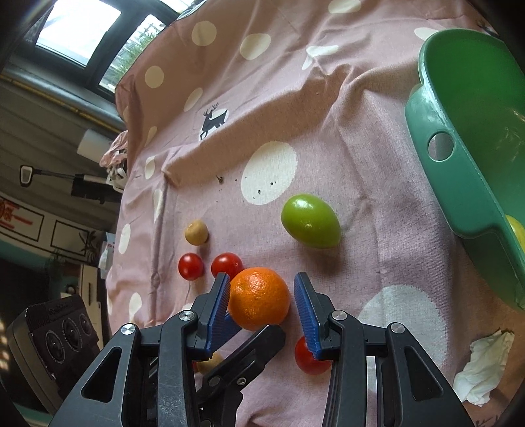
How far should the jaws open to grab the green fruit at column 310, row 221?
32mm

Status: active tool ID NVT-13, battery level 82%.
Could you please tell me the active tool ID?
The tool ID is NVT-13

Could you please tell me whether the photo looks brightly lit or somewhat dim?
The photo looks somewhat dim, with soft light and darker areas towards the left.

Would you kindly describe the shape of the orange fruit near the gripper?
The orange fruit is round, like a ball.

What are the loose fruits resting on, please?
A pinkish-beige cloth with pale spots

